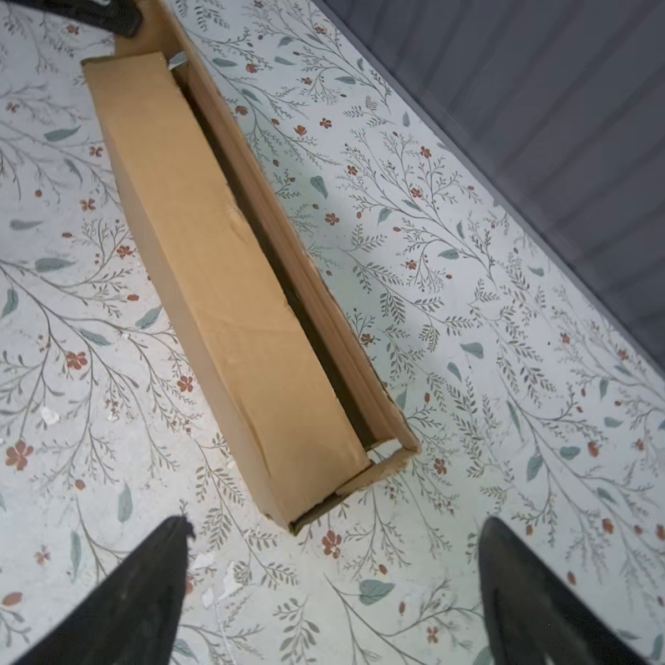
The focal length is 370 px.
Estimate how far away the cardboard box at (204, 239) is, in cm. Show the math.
Real size ≈ 27.3 cm
Endpoints: (102, 58), (349, 494)
Size in the image = √((349 - 102)² + (494 - 58)²) = 501 px
Depth = focal length · real size / size in the image = 370 · 27.3 / 501 = 20.2 cm
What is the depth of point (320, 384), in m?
0.19
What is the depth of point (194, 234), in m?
0.20
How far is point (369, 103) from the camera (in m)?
0.53
